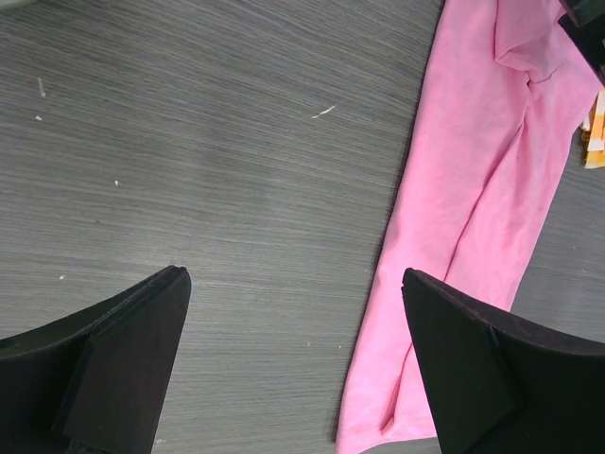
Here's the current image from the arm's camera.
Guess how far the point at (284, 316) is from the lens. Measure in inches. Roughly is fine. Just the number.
13
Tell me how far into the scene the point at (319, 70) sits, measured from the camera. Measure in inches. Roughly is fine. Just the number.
11
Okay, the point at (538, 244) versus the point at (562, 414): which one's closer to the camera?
point at (562, 414)
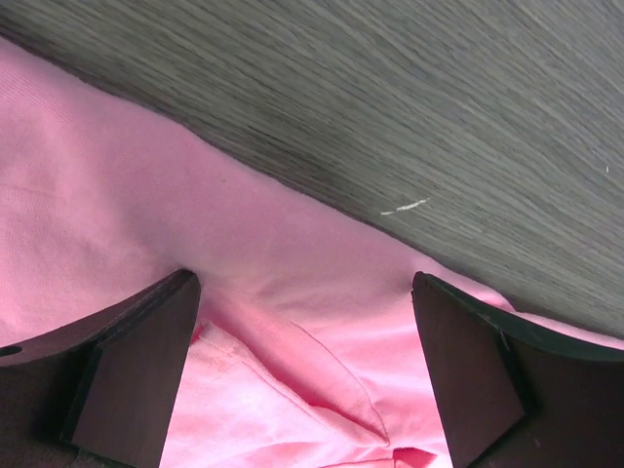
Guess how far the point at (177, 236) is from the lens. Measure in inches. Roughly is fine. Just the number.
5
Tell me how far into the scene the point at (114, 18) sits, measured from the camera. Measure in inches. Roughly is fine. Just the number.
5
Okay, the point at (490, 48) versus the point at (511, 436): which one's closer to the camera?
point at (511, 436)
